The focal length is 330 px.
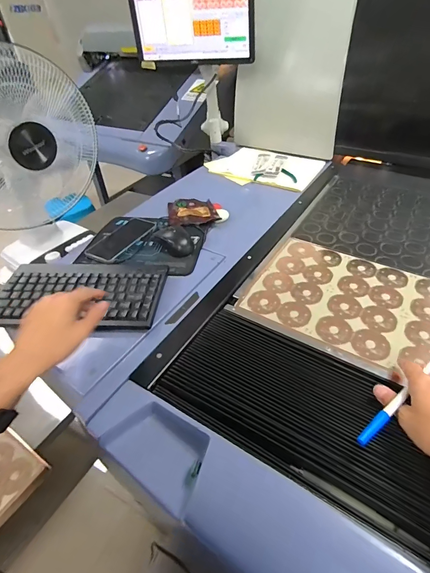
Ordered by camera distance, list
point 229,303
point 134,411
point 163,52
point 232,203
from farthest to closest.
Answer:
point 163,52 → point 232,203 → point 229,303 → point 134,411

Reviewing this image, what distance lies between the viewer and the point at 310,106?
0.988m

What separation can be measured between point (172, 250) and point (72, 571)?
1.225 metres

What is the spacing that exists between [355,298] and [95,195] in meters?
2.173

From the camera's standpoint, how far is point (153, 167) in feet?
5.828

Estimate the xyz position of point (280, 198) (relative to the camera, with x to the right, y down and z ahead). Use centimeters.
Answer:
(18.0, -24.5, 86.5)

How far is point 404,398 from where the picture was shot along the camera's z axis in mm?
393

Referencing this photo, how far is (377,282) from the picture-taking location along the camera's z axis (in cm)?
60.7

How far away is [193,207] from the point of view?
84.7cm

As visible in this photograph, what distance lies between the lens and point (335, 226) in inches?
29.43

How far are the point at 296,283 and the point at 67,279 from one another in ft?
1.391

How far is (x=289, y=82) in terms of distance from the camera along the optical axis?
0.974m

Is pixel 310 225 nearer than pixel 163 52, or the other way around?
pixel 310 225

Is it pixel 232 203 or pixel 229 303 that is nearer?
pixel 229 303

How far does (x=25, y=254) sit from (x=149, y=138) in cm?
97.9

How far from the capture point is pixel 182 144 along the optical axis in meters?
1.664

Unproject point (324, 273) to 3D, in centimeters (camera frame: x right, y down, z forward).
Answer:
(21.7, -2.8, 63.5)

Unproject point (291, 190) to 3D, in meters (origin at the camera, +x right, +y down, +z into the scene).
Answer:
(0.217, -0.276, 0.892)

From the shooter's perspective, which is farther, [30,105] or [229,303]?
[30,105]

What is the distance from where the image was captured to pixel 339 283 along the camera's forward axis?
0.612 meters

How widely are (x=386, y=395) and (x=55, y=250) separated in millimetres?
1057

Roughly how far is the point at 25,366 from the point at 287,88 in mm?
1036

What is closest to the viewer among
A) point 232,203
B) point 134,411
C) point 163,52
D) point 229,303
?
point 134,411
